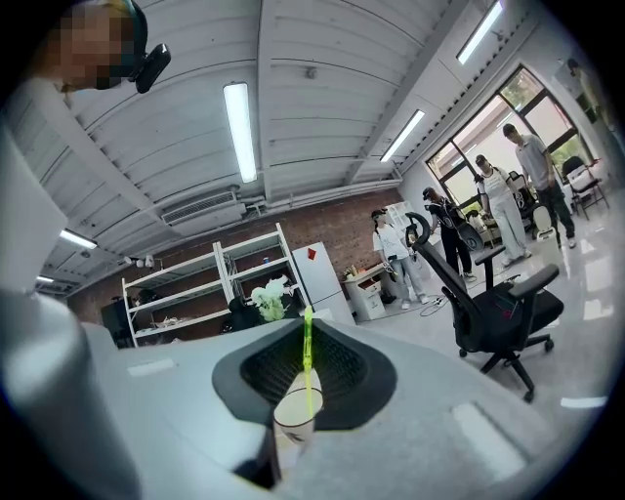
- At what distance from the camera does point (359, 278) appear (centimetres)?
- 229.3 cm.
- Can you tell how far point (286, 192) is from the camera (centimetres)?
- 301.3 cm.
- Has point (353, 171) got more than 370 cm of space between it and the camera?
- No.
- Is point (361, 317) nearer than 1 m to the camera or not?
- No.
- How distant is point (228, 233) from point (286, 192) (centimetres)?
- 146.4 cm.
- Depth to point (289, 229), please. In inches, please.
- 114.7 in.
